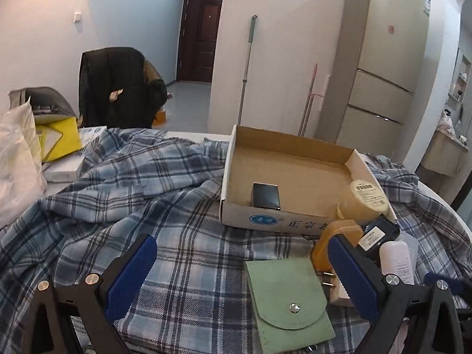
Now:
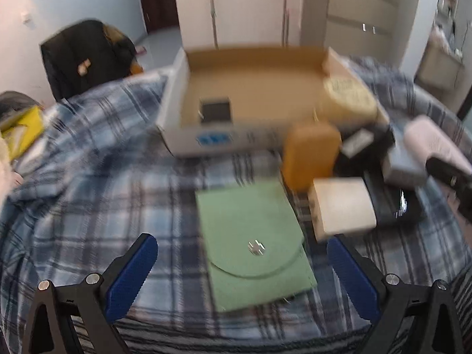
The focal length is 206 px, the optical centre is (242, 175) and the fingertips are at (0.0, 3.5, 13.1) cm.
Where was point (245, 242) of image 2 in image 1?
[284, 303]
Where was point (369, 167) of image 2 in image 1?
[378, 258]
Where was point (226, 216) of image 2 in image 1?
[270, 282]
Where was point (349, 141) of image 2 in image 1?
[366, 236]
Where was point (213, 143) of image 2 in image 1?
[261, 222]
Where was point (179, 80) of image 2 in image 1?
[230, 155]
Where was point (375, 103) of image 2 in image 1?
[387, 205]
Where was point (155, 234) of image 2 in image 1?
[202, 288]
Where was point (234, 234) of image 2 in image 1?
[276, 297]
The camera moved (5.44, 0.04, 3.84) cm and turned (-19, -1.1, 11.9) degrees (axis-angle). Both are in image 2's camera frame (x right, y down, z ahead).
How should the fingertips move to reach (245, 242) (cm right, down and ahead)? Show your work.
Same point in image 1: (284, 303)
Lens distortion: too large to triangulate
Estimated depth ≈ 13.7 cm
Right of the camera = (x − centre x) × depth / focal length = (245 − 242) × 13.7 / 206 = 0.2 cm
Down from the camera = (y − centre y) × depth / focal length = (242 − 175) × 13.7 / 206 = 4.5 cm
Offset = (right, down, depth) − fingertips = (0.2, 4.5, 13.7) − (0.0, 3.5, 13.1) = (0.2, 1.0, 0.6) cm
Is that point where the fingertips would close? maybe
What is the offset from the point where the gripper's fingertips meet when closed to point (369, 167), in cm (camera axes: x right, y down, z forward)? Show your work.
Same point in image 1: (378, 258)
Lens distortion: too large to triangulate
Estimated depth ≈ 15.9 cm
Right of the camera ≈ 11.3 cm
Down from the camera ≈ -0.7 cm
Offset = (right, down, depth) − fingertips = (11.3, -0.7, 15.9) − (0.0, 3.5, 13.1) = (11.3, -4.2, 2.8) cm
Is that point where the fingertips would close? no
